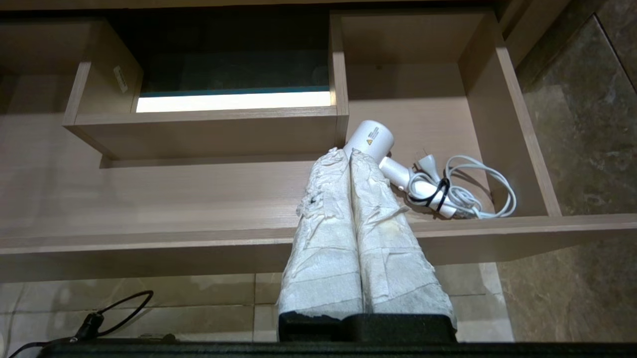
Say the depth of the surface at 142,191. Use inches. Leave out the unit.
20.8
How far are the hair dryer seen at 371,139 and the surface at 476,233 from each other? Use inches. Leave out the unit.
8.8
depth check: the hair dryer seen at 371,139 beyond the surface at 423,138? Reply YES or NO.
NO
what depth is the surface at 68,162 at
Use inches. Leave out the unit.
21.6
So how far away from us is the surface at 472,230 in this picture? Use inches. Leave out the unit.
12.5
